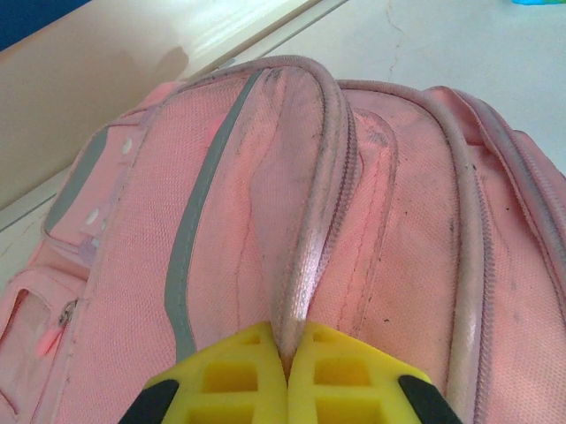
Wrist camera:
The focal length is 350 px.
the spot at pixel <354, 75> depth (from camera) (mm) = 417
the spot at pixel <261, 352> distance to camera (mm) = 74
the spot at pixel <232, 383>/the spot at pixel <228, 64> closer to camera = spot at pixel <232, 383>
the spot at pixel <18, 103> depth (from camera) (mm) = 329
